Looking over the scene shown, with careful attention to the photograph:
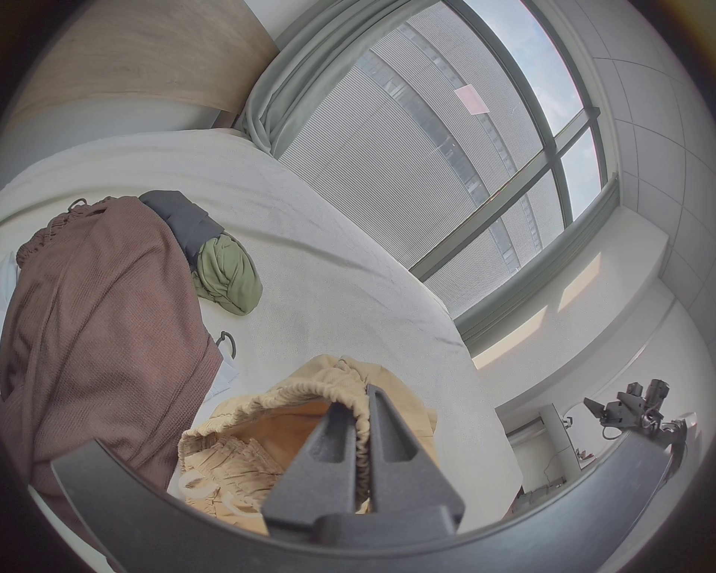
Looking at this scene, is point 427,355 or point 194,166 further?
point 427,355

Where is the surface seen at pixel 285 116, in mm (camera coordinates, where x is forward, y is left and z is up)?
(732, 358, 845)

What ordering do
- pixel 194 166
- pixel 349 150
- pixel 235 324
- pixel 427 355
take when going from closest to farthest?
pixel 235 324
pixel 194 166
pixel 427 355
pixel 349 150

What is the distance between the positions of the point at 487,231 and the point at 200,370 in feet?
5.627

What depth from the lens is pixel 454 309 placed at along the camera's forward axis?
175.8cm

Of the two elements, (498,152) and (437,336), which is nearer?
(437,336)

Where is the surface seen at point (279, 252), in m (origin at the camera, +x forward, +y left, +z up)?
(0.417, 0.177, 0.077)

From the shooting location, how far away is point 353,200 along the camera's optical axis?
1.194 meters

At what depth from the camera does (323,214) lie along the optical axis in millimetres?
823

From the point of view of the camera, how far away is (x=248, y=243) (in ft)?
1.177

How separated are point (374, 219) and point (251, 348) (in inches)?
47.80

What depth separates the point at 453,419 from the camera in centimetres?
47.4

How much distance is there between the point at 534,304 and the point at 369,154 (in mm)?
2103

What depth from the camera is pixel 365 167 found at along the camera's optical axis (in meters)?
1.070

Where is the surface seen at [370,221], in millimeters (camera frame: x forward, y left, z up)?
(1297, -90, 449)

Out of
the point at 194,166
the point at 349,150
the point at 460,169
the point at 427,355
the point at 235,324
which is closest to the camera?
the point at 235,324

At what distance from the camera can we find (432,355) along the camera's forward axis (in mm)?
669

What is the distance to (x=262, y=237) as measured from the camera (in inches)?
15.77

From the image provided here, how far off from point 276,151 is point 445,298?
1702 millimetres

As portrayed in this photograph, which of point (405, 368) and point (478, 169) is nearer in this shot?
point (405, 368)

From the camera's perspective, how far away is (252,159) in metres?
0.651

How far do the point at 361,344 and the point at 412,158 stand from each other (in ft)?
3.871

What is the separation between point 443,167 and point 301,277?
1.251m
